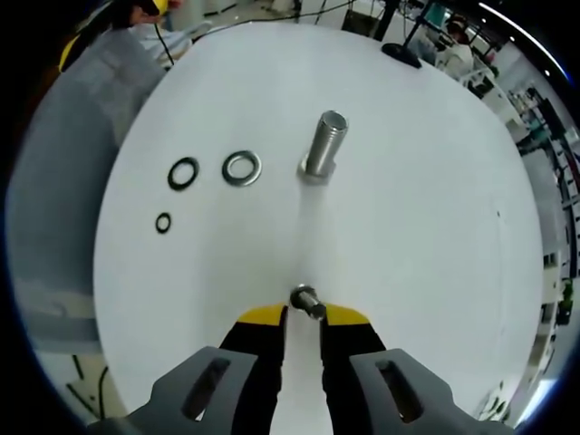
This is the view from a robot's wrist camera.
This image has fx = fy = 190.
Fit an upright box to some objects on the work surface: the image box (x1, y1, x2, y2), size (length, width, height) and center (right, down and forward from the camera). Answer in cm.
1. large silver bolt: [298, 111, 348, 185], [2.2, 2.1, 6.6], [2.2, -4.6, 13.4] cm

